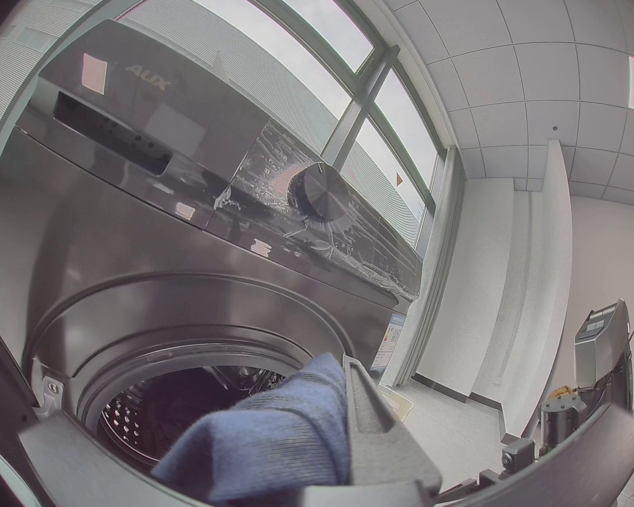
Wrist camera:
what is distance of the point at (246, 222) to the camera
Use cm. About 15.3 centimeters.
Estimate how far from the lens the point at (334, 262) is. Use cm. About 21.3 centimeters from the camera.
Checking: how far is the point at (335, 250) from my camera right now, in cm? 20.8 centimeters, roughly.
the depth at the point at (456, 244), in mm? Roughly 2162 millimeters from the viewpoint.
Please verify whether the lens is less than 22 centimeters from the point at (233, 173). yes
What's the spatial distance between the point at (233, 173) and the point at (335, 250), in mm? approx 123 millimeters
